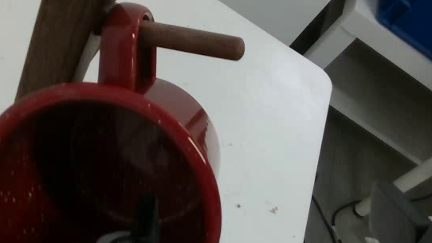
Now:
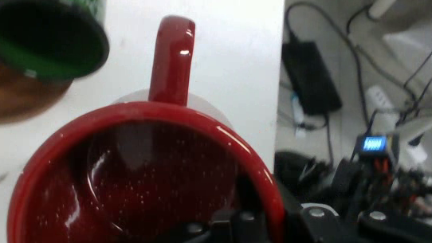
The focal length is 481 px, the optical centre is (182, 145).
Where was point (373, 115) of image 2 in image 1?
out of view
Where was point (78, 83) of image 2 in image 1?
out of view
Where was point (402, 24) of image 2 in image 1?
hidden
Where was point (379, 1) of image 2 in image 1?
[366, 200]
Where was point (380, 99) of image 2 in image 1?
out of view
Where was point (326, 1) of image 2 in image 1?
[317, 187]
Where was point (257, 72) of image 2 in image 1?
out of view
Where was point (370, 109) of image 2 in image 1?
out of view
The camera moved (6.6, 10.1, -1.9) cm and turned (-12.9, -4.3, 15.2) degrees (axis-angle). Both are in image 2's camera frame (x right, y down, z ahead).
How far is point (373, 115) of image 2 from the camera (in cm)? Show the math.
Same point in image 1: out of view, so can't triangulate
Estimated depth ≈ 124.5 cm
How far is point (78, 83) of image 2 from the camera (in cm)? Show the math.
Same point in image 1: out of view, so can't triangulate
Estimated depth ≈ 44.8 cm
